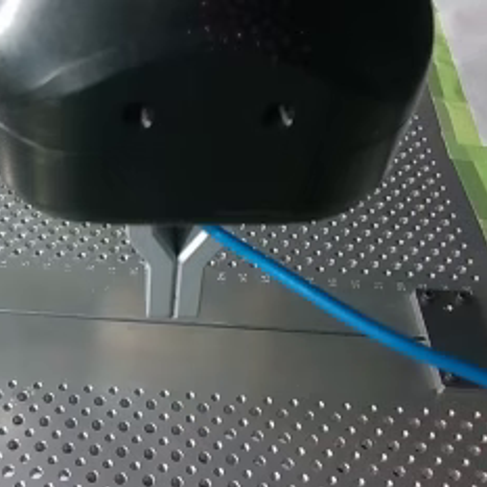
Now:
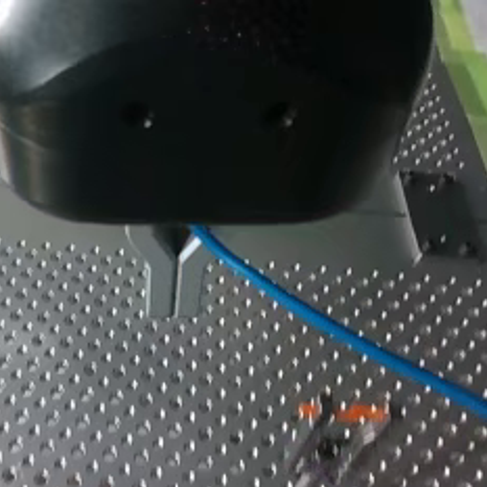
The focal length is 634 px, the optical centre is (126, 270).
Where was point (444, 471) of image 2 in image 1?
out of view
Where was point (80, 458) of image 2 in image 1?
out of view
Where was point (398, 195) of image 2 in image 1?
[416, 316]
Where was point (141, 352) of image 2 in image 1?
out of view
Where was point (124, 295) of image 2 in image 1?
[146, 444]
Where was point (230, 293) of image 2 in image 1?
[255, 437]
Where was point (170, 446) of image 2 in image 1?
out of view
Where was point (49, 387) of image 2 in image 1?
out of view
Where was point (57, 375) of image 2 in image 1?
out of view
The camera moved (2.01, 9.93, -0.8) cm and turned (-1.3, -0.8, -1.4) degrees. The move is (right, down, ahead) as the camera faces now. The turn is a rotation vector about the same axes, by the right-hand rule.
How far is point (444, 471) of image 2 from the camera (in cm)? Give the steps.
Match in image 1: out of view, so can't triangulate
Depth ≈ 40.1 cm
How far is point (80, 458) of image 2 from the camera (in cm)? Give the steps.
Match in image 1: out of view, so can't triangulate
Depth ≈ 39.9 cm
